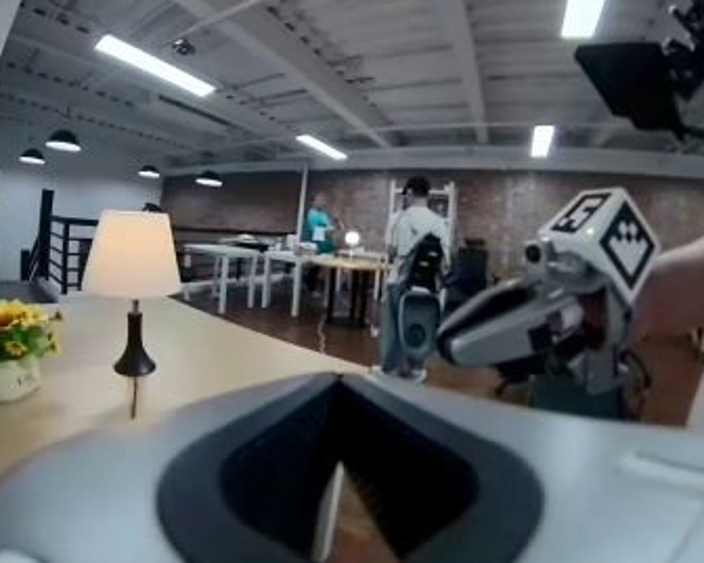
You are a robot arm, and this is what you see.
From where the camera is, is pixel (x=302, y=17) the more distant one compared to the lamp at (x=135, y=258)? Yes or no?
Yes.
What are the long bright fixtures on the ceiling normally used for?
Lighting the room
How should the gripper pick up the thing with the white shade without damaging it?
Grip it gently by its dark stem and keep it upright, avoiding the shade.
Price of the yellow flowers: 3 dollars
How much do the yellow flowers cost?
The yellow flowers cost 3 dollars.
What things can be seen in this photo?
Table lamp, yellow flowers, tables, people, ceiling lights, gripper
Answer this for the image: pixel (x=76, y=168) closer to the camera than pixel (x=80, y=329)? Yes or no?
No.
